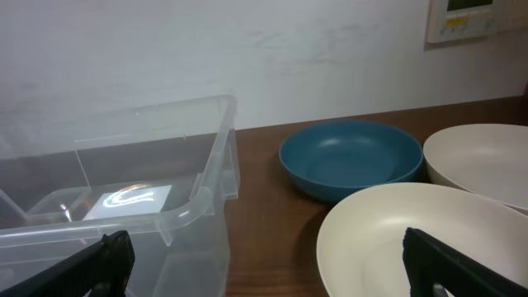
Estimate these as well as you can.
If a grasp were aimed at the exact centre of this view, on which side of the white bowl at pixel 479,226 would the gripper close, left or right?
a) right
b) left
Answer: b)
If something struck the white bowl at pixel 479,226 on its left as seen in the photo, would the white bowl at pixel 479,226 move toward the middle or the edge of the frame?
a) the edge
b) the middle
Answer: a)
